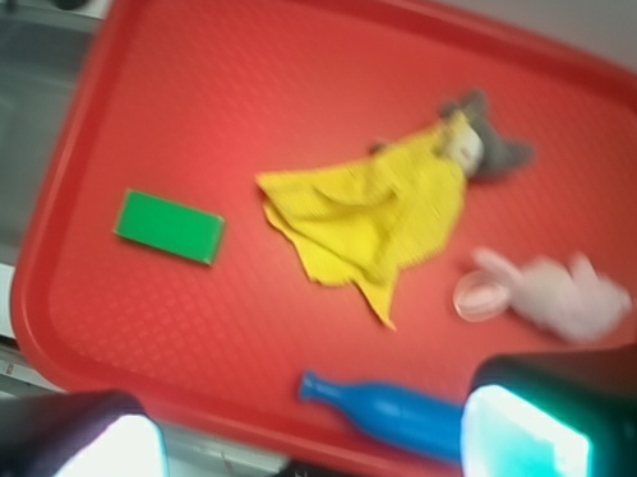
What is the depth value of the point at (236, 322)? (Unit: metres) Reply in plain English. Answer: The camera sees the point at (236, 322) at a depth of 0.250 m.
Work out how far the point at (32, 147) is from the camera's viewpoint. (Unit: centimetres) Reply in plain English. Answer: The range from the camera to the point at (32, 147) is 27.1 cm.
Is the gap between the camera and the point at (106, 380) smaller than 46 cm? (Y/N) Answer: Y
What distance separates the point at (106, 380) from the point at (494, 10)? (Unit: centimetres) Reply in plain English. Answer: Going straight from the point at (106, 380) to the point at (494, 10) covers 33.8 cm.
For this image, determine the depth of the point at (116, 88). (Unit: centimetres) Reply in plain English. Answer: Measured from the camera, the point at (116, 88) is 27.1 cm away.
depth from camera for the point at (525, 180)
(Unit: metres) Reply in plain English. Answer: In camera coordinates, the point at (525, 180) has a depth of 0.274 m.
